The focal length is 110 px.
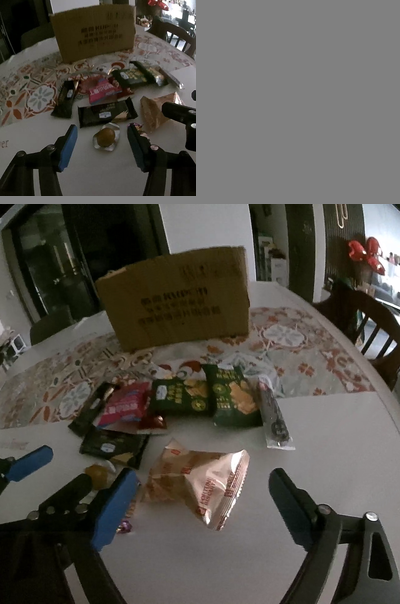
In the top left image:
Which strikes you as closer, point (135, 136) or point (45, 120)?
point (135, 136)

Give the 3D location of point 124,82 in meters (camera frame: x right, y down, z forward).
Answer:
(0.046, -0.027, 0.188)

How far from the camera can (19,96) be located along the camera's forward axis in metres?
0.24

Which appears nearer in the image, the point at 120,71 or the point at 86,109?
the point at 86,109

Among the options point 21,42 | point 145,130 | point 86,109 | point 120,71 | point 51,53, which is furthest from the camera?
point 21,42

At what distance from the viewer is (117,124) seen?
0.16 m

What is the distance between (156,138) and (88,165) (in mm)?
107

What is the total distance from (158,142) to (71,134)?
0.12 metres

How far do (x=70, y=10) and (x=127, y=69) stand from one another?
193 mm

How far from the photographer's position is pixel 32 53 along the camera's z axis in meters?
0.44

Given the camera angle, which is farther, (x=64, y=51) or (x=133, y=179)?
(x=64, y=51)

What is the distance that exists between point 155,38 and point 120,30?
249mm

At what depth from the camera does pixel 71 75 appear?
261 mm

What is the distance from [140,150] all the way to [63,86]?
19.2 cm

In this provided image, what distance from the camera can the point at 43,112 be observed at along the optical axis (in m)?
0.19

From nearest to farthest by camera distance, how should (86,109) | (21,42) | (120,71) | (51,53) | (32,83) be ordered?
(86,109)
(120,71)
(32,83)
(51,53)
(21,42)

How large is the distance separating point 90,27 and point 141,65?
15.8 centimetres

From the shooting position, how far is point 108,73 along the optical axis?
0.786ft

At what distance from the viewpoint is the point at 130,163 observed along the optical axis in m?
0.12

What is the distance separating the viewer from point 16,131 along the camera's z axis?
171 millimetres

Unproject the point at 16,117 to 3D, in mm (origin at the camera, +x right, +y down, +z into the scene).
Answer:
(-186, 44, 194)

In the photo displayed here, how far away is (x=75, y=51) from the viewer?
0.28 metres

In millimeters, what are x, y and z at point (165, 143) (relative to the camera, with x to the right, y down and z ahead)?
(101, 68, 129)
